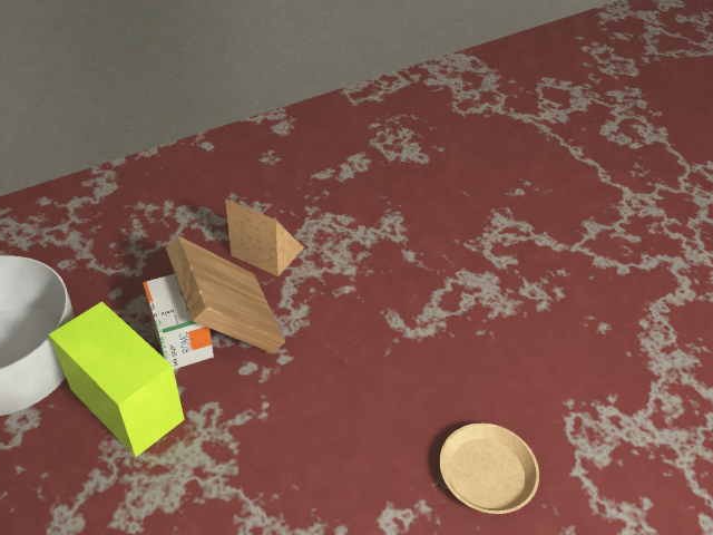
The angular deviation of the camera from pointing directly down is 44°.
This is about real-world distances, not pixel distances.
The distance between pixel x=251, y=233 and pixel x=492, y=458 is 22.6 centimeters.
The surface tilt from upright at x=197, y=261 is 42°.
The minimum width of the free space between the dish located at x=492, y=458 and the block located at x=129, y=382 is 15.8 centimeters.
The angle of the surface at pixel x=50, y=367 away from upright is 5°.
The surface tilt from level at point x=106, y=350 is 0°.
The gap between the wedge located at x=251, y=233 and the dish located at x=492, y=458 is 17.7 centimeters.
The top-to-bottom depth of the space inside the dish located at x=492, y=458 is 0.7 centimeters.
